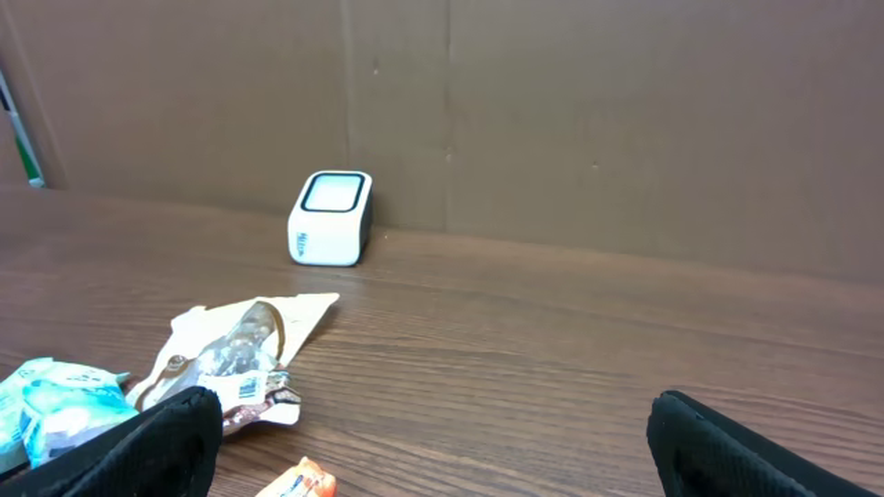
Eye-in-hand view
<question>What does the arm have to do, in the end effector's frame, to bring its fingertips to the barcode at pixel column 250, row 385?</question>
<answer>132 mm left, 147 mm down, 170 mm forward</answer>
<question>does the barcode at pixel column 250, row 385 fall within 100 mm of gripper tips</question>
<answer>no</answer>
